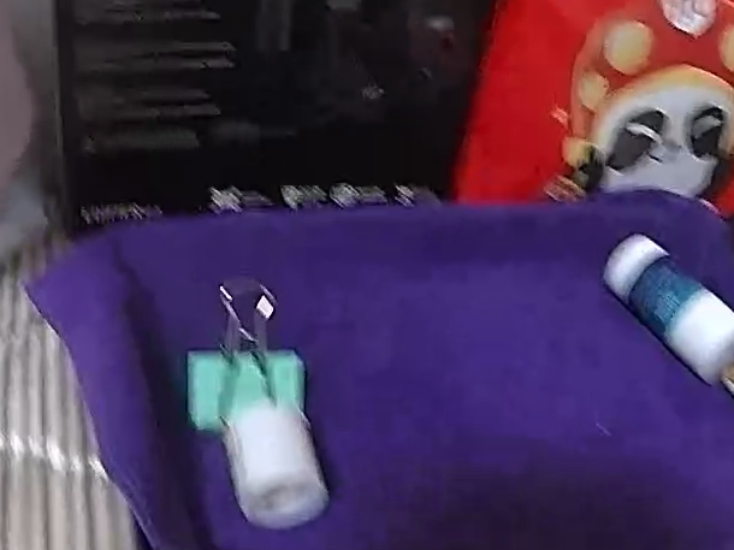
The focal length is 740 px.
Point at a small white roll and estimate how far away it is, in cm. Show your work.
Location: (266, 438)
Opposite edges: (253, 405), (292, 526)
Apparent size = sqrt((292 - 253)^2 + (526 - 405)^2) = 127 px
Physical size ≈ 4.4 cm
Depth = focal length * physical size / apparent size = 740 * 4.4 / 127 = 25.6 cm
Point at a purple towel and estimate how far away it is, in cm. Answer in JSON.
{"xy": [499, 421], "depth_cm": 29.8}
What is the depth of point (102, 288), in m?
0.282
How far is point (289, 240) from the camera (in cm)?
32.6
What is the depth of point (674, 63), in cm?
33.7
